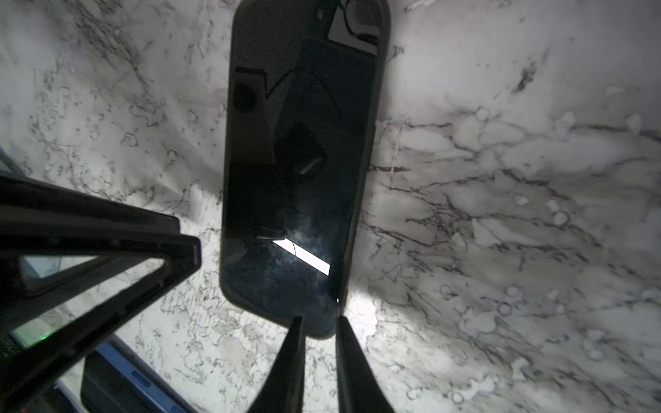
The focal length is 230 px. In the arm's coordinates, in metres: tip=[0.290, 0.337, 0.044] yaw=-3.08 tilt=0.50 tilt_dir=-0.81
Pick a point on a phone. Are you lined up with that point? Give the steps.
Phone: at (308, 48)
Where the gripper would land: (334, 300)
Gap right in the image ≈ -0.010 m
Gap up in the image ≈ 0.112 m
Image right, in the arm's axes = (cos(yaw), sin(yaw)) = (cos(-3.08), sin(-3.08)) = (-0.998, -0.062)
Image up, in the arm's axes = (-sin(yaw), cos(yaw)) = (0.062, -0.998)
Move = gap right × image right + gap up × image up = -0.010 × (-0.998, -0.062) + 0.112 × (0.062, -0.998) = (0.017, -0.111) m
Target = tip + move = (0.290, 0.337) + (0.017, -0.111) = (0.307, 0.226) m
Length of the move = √(0.017² + (-0.111)²) = 0.112 m
Lined up (within 0.02 m)? 0.112 ≥ 0.02, so no
